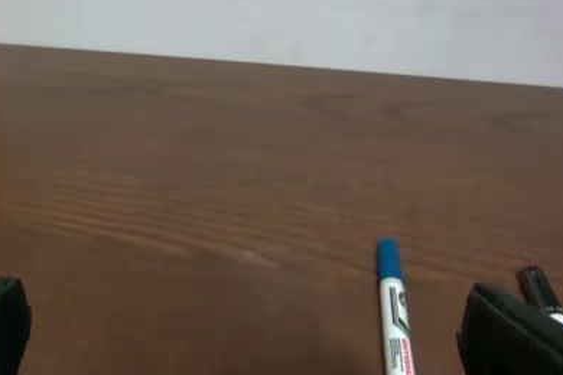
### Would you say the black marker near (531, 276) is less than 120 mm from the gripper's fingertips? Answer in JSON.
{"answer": false}

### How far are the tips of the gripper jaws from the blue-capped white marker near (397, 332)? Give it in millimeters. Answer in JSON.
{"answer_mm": 203}

